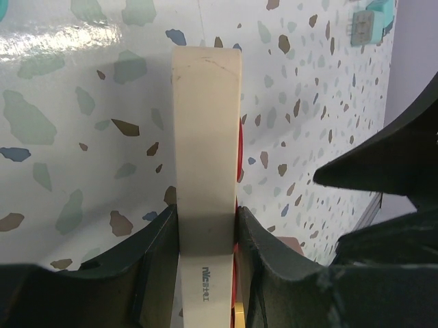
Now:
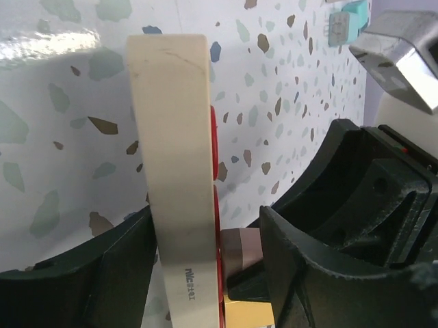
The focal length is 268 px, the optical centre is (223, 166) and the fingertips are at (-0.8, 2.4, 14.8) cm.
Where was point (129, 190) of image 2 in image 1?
[147, 191]
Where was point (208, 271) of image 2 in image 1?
[224, 270]
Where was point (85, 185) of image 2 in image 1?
[107, 185]
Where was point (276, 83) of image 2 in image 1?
[296, 84]
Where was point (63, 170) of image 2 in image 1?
[87, 170]
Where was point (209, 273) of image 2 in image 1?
[224, 272]
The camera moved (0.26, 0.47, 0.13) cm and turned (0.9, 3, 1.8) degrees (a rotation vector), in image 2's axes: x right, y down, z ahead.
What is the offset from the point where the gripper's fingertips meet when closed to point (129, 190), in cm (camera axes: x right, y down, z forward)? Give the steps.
In image 1: (147, 191)
Lens distortion: small
Without the rotation = (147, 191) rotated by (-0.9, -3, -1.8) degrees = (132, 198)
Shift in y = 198 - 190 = 8 px, too small to triangulate
Depth by eye: about 16.7 cm
Right of the camera = (x - centre x) * depth / focal length = (129 - 223) * 16.7 / 268 = -5.9 cm
Down from the camera = (y - centre y) * depth / focal length = (190 - 166) * 16.7 / 268 = 1.5 cm
Offset = (right, down, depth) - fingertips = (-5.9, 1.5, 16.7) - (-0.8, 2.4, 14.8) = (-5.1, -0.9, 1.9) cm
Between the fingers? no
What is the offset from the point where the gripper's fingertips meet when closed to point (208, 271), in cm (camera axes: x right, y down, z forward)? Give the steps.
In image 1: (224, 270)
Lens distortion: small
Without the rotation = (224, 270) rotated by (-0.9, -3, -1.8) degrees = (213, 275)
Shift in x = 213 - 208 = 5 px, too small to triangulate
Depth by eye: about 13.7 cm
Right of the camera = (x - centre x) * depth / focal length = (208 - 223) * 13.7 / 268 = -0.8 cm
Down from the camera = (y - centre y) * depth / focal length = (271 - 166) * 13.7 / 268 = 5.4 cm
Offset = (right, down, depth) - fingertips = (-0.8, 5.4, 13.7) - (-0.8, 2.4, 14.8) = (0.0, 3.0, -1.1) cm
Between the fingers? maybe
